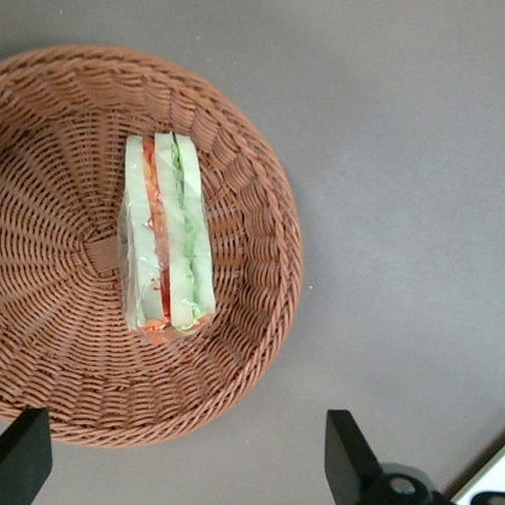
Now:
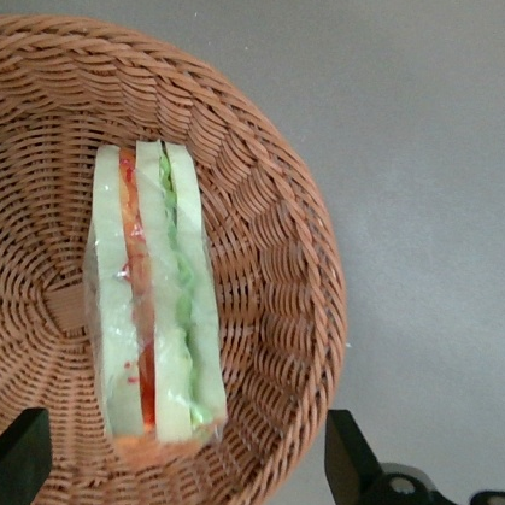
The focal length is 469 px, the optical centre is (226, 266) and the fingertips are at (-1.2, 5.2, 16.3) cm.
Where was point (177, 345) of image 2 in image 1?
[184, 269]
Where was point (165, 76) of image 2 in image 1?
[176, 88]
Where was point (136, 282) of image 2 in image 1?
[157, 229]
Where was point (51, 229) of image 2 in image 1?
[91, 196]
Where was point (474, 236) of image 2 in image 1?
[405, 205]
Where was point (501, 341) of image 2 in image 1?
[427, 286]
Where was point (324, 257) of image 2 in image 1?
[287, 217]
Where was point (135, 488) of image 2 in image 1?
[150, 390]
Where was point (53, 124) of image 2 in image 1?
[93, 119]
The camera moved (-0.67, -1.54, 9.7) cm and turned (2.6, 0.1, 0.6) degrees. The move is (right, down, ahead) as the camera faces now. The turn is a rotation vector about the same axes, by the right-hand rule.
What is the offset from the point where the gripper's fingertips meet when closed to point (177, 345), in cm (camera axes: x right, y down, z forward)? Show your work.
Same point in image 1: (184, 269)
Lens distortion: small
Without the rotation = (184, 269) rotated by (-2.6, -0.1, -0.6) degrees = (183, 291)
Disparity in y = 291 - 345 = -54 px
Pixels from centre = 291 - 266 = 25 px
Depth = (focal length * move down - pixels from centre * move ahead) / disparity = (469 * (-1.54) - 25 * 9.7) / (-54) = (-722.26 - 242.5) / (-54) = -964.76 / (-54) = 17.9 cm
Right of the camera = (x - centre x) * depth / focal length = (177 - 226) * 17.9 / 469 = -1.9 cm
Down from the camera = (y - centre y) * depth / focal length = (345 - 266) * 17.9 / 469 = 3.0 cm
From the fingertips = (right, down, depth) - fingertips = (-1.9, 3.0, 17.9) - (-1.2, 5.2, 16.3) = (-0.7, -2.2, 1.6) cm
Between the fingers? no
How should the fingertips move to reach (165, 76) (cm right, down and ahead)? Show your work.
Same point in image 1: (176, 88)
Lens distortion: small
Without the rotation = (176, 88) rotated by (-2.6, -0.1, -0.6) degrees = (174, 112)
Disparity in y = 112 - 76 = 36 px
Pixels from centre = 112 - 266 = -154 px
Depth = (focal length * move down - pixels from centre * move ahead) / disparity = (469 * (-1.54) - (-154) * 9.7) / 36 = (-722.26 - (-1493.8)) / 36 = 771.54 / 36 = 21.4 cm
Right of the camera = (x - centre x) * depth / focal length = (165 - 226) * 21.4 / 469 = -2.8 cm
Down from the camera = (y - centre y) * depth / focal length = (76 - 266) * 21.4 / 469 = -8.7 cm
From the fingertips = (right, down, depth) - fingertips = (-2.8, -8.7, 21.4) - (-1.2, 5.2, 16.3) = (-1.6, -13.9, 5.1) cm
Between the fingers? no
